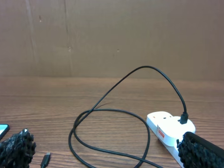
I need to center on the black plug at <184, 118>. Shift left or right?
right
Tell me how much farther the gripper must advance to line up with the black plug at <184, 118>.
~16.2 centimeters
